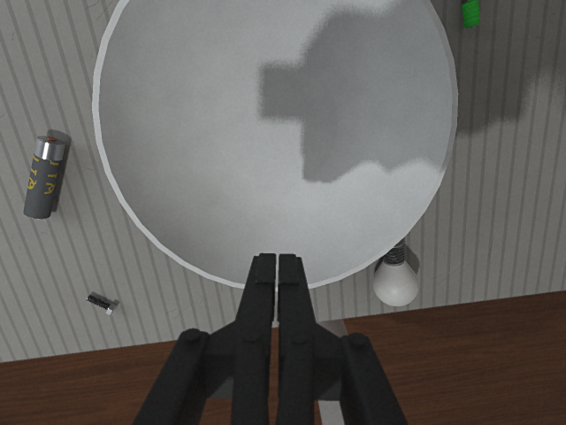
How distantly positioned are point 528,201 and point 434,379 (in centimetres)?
138.9

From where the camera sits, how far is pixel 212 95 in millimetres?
198

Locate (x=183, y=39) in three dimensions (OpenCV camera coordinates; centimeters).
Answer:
(-5.3, -9.1, 17.6)

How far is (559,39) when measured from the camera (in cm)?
20.3

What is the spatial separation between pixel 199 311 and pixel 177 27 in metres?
0.19

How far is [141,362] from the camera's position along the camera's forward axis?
49.53 inches

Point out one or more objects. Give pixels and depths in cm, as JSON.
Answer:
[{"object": "bolt", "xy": [102, 304], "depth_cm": 23.8}, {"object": "battery", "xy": [43, 177], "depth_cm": 19.9}, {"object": "bowl", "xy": [275, 127], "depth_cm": 20.7}, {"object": "bulb", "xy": [395, 278], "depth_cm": 21.9}]

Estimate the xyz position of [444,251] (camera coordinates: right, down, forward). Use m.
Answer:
(0.118, 0.028, 0.244)

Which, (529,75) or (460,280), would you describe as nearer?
(529,75)

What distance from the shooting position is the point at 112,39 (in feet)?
0.50

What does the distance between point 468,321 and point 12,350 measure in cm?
140.9

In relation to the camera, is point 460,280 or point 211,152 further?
point 460,280

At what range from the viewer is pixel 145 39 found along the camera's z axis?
16.4cm

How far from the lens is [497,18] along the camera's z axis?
0.20 meters

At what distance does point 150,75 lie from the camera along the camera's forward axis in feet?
0.58

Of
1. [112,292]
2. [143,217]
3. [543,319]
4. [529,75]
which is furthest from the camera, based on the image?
[543,319]

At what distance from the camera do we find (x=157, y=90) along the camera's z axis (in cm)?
18.3

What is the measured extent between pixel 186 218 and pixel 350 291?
0.436ft
